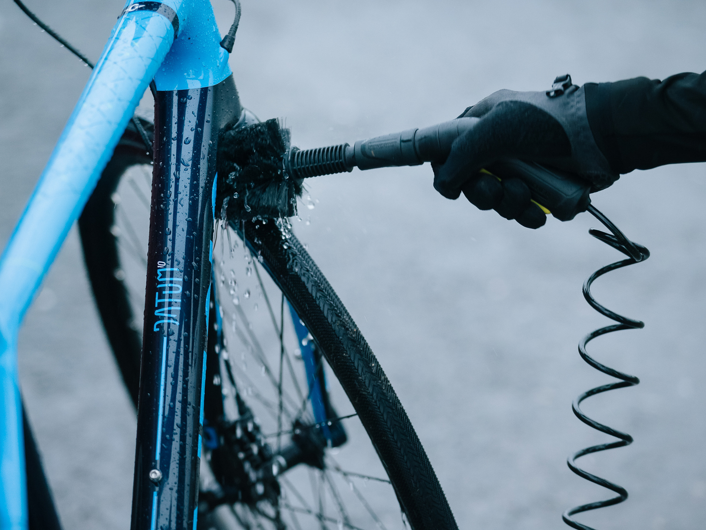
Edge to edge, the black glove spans 0.113 meters.
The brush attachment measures 0.073 meters across.
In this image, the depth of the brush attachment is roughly 0.741 meters.
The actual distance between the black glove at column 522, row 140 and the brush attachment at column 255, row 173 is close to 0.236 meters.
